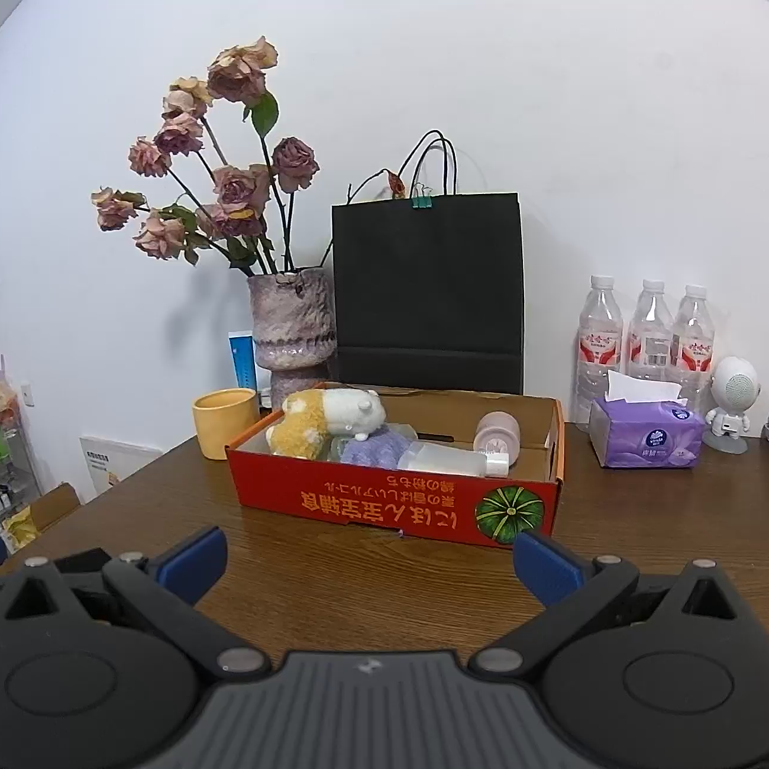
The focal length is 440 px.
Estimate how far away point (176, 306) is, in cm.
86.2
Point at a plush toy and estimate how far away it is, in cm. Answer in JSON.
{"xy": [317, 414], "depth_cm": 49.7}
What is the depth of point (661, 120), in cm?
41.2
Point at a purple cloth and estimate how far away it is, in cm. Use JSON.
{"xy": [383, 449], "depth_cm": 49.4}
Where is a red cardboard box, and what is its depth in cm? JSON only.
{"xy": [435, 506], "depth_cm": 37.7}
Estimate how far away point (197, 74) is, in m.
0.64
